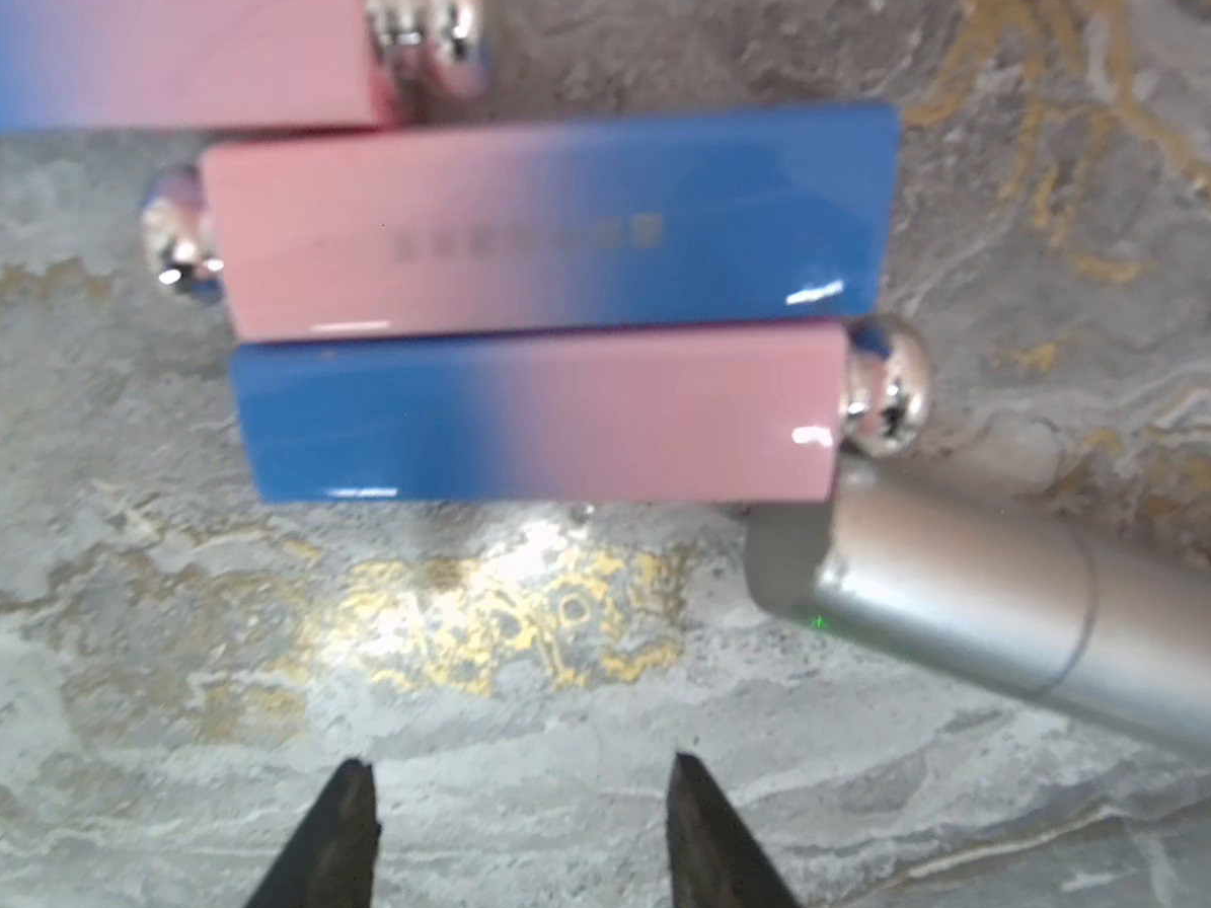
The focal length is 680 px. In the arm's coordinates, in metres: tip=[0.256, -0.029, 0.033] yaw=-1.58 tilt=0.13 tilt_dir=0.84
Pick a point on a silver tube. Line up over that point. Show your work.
Silver tube: at (953, 581)
Going straight down, the gripper lands at: (544, 672)
Error right in the image: about 0.051 m
Error up in the image: about 0.034 m
Image right, in the arm's axes = (cos(yaw), sin(yaw)) = (cos(-1.58), sin(-1.58)) = (-0.009, -1.000)
Image up, in the arm's axes = (-sin(yaw), cos(yaw)) = (1.000, -0.009)
Move = error right * image right + error up * image up = 0.051 * (-0.009, -1.000) + 0.034 * (1.000, -0.009) = (0.034, -0.051) m
Goal = tip + move = (0.256, -0.029) + (0.034, -0.051) = (0.290, -0.080) m
Length of the move = sqrt(0.034^2 + (-0.051)^2) = 0.061 m
Lined up before the move (within 0.02 m)? 0.061 >= 0.02, so no
